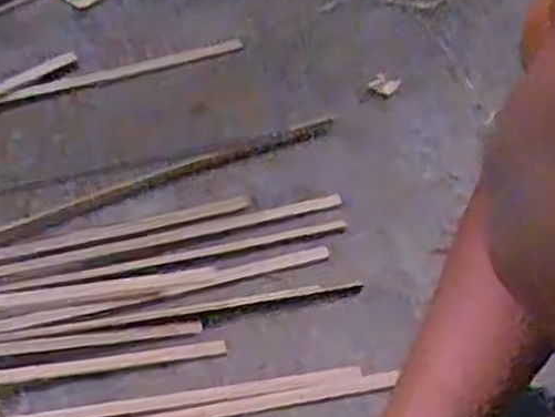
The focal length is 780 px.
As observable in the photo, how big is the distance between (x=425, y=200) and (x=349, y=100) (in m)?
0.13

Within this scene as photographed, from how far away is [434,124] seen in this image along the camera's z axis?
761 millimetres

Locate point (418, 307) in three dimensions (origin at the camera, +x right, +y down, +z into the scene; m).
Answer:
(0.110, 0.078, 0.630)

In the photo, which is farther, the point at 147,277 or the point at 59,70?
the point at 59,70

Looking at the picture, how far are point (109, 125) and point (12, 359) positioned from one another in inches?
10.23

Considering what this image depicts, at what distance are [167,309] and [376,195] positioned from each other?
213mm

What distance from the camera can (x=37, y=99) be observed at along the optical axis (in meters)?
0.73

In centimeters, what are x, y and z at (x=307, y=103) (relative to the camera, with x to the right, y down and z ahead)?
(2.7, -9.8, 73.9)

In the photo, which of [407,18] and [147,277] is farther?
[407,18]

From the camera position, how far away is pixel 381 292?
0.64 m

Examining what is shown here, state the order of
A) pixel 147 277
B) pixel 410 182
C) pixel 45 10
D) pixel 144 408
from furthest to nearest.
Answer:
pixel 45 10
pixel 410 182
pixel 147 277
pixel 144 408

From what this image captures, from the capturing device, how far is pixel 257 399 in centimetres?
58.1

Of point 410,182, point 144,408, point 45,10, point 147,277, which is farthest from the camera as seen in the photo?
point 45,10

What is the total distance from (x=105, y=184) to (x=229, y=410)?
22.7 cm

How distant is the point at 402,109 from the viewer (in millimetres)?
769

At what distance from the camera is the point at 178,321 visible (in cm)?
60.7

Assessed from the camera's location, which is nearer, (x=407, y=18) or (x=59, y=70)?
(x=59, y=70)

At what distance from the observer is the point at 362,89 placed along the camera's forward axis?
77.4 centimetres

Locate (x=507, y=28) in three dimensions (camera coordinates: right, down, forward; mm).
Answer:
(230, -181, 825)

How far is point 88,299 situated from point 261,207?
173 millimetres

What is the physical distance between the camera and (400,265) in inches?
25.82

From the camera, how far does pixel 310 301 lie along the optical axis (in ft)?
2.08

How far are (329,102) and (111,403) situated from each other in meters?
0.35
